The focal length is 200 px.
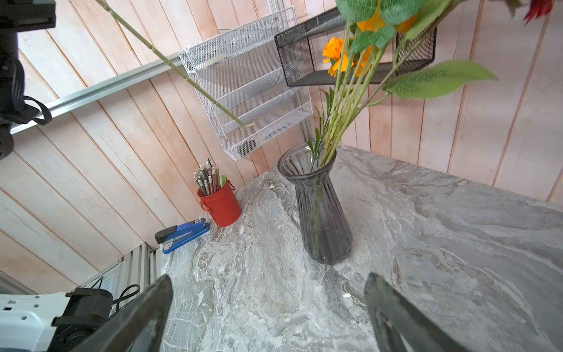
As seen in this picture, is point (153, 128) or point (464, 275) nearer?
point (464, 275)

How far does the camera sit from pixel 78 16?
466 mm

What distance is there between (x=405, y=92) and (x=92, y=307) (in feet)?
1.807

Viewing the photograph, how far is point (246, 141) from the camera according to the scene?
2.062 feet

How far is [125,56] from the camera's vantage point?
0.527 m

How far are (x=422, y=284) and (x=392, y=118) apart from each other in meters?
0.393

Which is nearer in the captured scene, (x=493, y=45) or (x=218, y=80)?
(x=493, y=45)

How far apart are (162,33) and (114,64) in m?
0.151

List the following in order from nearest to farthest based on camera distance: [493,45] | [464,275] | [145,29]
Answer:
[464,275] → [493,45] → [145,29]

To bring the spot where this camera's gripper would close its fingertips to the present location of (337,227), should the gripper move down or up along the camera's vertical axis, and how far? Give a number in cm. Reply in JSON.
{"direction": "down", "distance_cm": 4.1}

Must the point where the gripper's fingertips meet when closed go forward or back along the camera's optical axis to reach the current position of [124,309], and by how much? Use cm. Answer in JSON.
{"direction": "back", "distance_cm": 2.3}

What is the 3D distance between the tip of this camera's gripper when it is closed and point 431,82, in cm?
23.2

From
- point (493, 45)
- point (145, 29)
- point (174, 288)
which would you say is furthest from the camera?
point (145, 29)

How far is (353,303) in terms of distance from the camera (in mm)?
334

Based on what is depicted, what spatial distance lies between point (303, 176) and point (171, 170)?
20.67 inches

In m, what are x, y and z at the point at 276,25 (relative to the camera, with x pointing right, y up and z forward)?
(0.020, 0.406, 0.577)

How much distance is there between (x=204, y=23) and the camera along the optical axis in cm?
59.3

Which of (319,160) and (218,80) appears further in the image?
(218,80)

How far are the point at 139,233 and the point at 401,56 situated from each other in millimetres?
801

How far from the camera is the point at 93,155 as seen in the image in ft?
1.797

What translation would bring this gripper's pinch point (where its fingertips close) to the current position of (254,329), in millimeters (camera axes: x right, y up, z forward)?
(-28, -212, 258)

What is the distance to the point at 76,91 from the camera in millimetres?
500

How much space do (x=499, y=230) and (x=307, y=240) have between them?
33.1 cm

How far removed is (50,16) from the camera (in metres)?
0.187

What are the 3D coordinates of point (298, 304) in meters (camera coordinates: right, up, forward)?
(0.051, -0.225, 0.361)

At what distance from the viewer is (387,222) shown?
0.427 meters

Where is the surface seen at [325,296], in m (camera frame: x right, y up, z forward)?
(0.101, -0.208, 0.356)
